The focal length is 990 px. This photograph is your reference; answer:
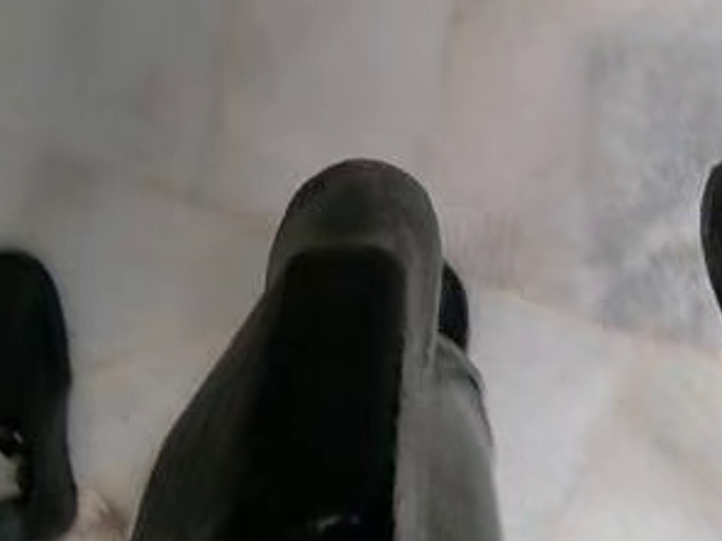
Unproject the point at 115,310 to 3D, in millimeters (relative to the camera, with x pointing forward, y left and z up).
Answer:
(661, 157, -25)

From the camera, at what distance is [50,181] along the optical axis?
0.658 meters

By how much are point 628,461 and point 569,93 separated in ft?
0.780

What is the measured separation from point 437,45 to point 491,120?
0.060 m

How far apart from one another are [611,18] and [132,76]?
31.1 cm

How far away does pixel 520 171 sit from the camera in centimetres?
62.6

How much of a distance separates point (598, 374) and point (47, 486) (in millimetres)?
352

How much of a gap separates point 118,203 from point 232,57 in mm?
120

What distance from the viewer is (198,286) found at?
654mm

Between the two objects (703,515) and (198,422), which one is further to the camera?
(703,515)

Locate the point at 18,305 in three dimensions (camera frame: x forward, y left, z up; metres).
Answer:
(0.649, 0.215, -0.021)

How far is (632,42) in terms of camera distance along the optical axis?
0.612 m

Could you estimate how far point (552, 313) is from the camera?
63.2cm

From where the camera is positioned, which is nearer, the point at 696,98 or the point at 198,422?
the point at 198,422

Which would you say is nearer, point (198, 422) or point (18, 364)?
point (198, 422)

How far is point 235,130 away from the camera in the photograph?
64.2 centimetres

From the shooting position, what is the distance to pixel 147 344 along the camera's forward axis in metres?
0.660

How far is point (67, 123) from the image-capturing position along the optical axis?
653 millimetres

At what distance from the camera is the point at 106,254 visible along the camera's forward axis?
65.8 centimetres

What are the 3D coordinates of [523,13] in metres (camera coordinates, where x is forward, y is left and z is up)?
(0.617, -0.104, 0.165)

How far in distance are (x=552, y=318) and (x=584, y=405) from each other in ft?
0.195
